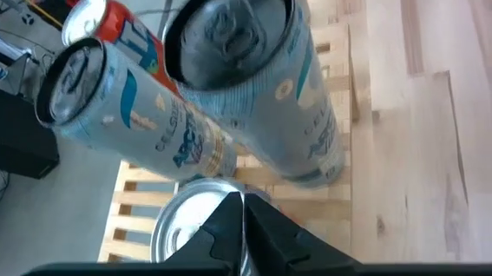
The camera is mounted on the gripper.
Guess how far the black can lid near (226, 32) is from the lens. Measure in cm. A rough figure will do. The depth is 10cm.
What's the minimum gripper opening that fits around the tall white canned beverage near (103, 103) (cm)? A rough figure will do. 5cm, roughly.
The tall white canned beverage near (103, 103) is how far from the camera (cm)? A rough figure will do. 14cm or so.
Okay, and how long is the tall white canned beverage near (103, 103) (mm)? 145mm or so.
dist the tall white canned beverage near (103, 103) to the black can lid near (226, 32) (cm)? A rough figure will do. About 7cm.
